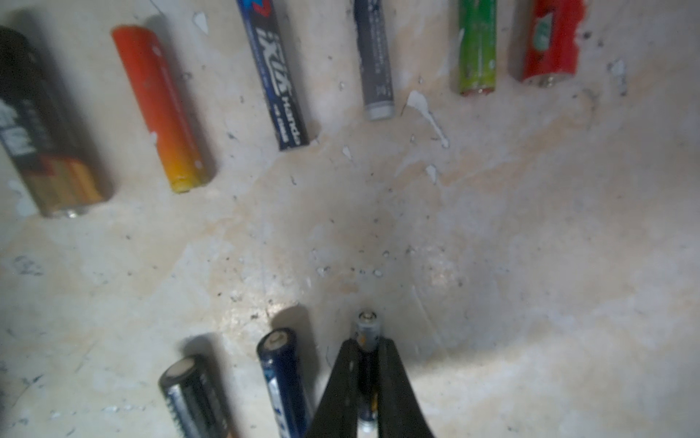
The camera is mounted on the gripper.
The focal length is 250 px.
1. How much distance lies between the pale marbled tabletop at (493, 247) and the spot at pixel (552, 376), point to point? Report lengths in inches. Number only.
2.4
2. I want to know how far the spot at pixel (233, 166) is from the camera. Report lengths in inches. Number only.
3.2
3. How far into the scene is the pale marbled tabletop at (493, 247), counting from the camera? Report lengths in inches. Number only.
3.5
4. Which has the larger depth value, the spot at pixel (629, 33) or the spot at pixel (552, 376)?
spot at pixel (552, 376)
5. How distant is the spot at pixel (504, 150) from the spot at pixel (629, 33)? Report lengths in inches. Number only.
1.9
